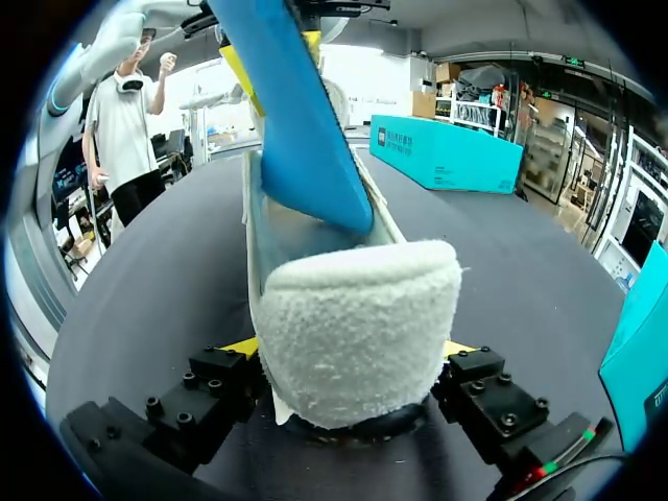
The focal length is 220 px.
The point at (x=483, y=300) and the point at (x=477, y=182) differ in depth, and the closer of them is the point at (x=483, y=300).
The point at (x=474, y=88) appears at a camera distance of 2199 millimetres.
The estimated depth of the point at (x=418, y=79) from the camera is 3476 millimetres.
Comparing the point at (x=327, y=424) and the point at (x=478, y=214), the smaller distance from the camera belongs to the point at (x=327, y=424).
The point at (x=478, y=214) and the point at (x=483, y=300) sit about 216 millimetres from each other.
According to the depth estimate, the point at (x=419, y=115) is 2202 millimetres from the camera.
